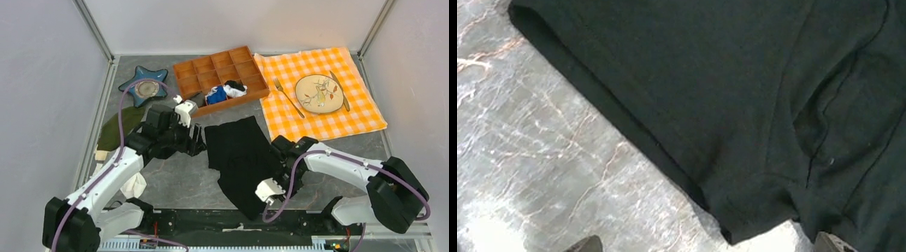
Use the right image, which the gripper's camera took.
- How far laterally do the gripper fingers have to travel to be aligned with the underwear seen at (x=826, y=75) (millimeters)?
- Right by 70 millimeters.
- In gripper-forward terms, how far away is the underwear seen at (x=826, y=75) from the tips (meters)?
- 0.152 meters.
